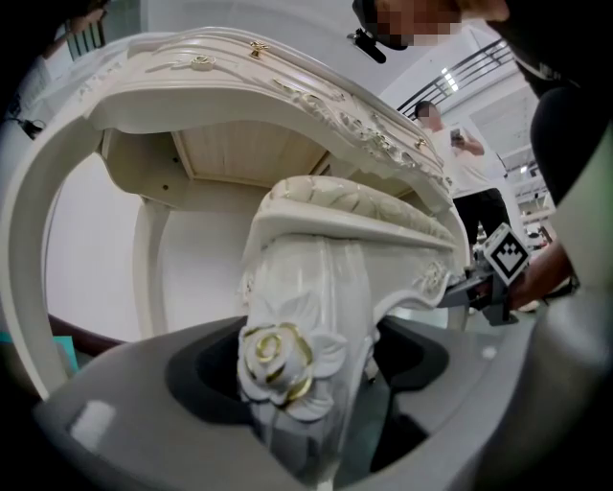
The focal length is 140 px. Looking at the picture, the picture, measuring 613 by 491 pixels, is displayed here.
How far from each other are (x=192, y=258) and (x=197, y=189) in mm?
198

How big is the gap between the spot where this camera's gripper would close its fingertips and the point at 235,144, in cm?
33.2

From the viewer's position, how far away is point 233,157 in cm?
28.2

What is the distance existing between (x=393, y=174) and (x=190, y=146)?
16.00 inches

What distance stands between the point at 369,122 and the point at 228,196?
1.284 feet

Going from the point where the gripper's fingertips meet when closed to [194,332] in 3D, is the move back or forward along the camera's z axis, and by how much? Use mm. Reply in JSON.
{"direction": "back", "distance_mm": 47}

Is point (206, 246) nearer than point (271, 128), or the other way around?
point (271, 128)

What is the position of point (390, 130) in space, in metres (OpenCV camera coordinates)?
(0.176, -0.244, 0.238)

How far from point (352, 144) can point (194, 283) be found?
49.2 centimetres

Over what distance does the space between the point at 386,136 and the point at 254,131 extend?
0.255 meters

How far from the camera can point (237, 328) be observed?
78 millimetres

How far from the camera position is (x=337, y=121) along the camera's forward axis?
0.492ft

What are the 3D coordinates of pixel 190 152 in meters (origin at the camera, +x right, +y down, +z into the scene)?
(-0.263, -0.204, 0.236)

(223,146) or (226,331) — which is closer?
(226,331)

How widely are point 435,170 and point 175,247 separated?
29.22 inches

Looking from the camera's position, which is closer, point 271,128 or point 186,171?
point 271,128

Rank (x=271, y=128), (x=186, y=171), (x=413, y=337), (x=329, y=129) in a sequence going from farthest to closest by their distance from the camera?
(x=186, y=171) → (x=271, y=128) → (x=329, y=129) → (x=413, y=337)

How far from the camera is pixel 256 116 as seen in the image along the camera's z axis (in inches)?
5.16

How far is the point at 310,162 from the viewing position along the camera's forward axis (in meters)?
0.317

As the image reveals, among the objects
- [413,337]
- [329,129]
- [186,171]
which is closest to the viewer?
[413,337]

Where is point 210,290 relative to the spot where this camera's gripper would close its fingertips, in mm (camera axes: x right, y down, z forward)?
(-291, 79, 252)

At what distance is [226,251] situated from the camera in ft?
1.257

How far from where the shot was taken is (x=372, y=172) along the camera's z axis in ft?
0.679

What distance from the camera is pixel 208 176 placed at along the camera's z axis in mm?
329

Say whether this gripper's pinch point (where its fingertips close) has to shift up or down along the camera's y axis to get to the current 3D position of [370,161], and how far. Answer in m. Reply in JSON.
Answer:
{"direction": "up", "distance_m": 0.175}

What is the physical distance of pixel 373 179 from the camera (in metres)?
0.381

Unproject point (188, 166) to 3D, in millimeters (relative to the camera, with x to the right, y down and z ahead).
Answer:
(-296, -193, 270)
